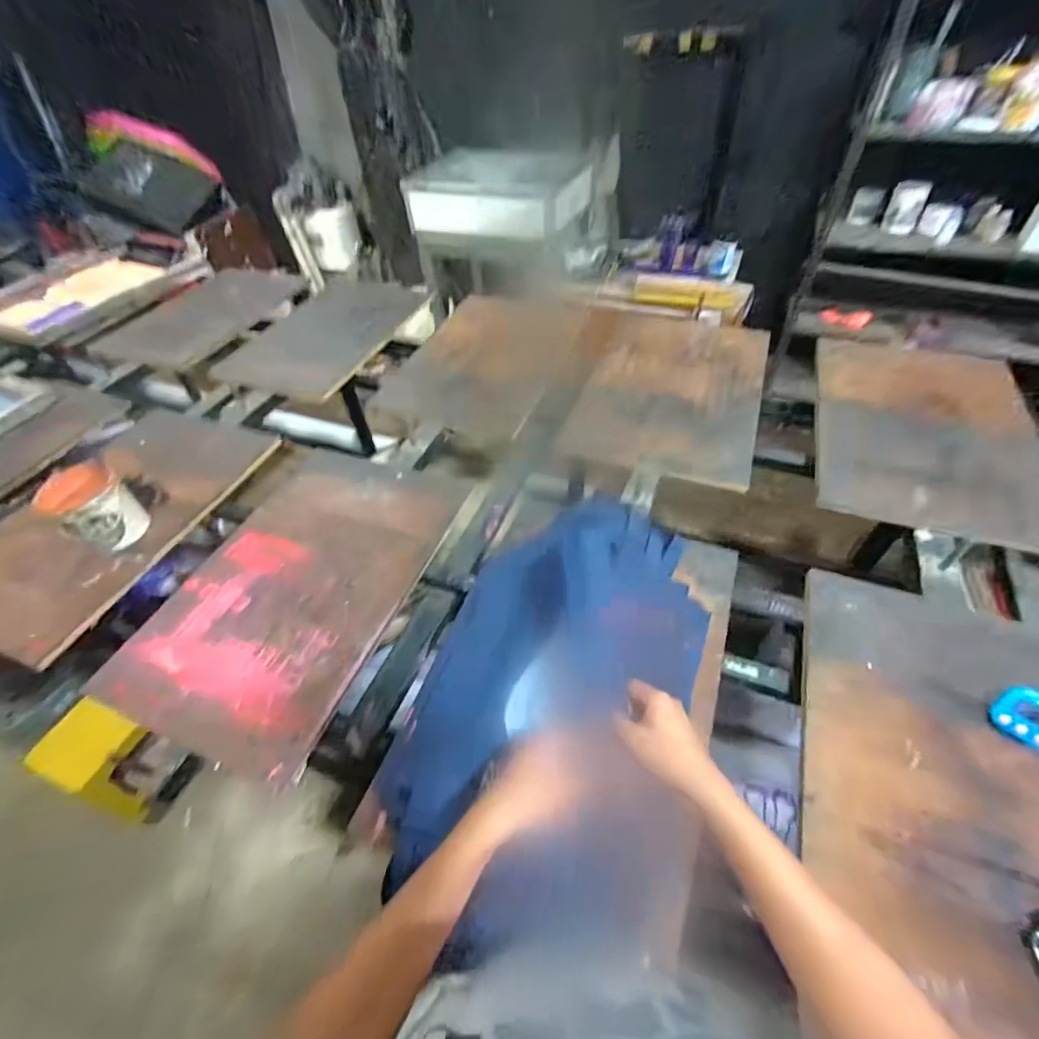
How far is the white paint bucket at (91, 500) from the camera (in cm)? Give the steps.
Edge pixels: (49, 476), (147, 531)
Actual span ≈ 21.4 cm
Span in pixels = √((147 - 49)² + (531 - 476)²) = 112 px
Focal length ≈ 480 px
Distance = focal length · actual span / span in pixels = 480 · 21.4 / 112 = 91.7 cm
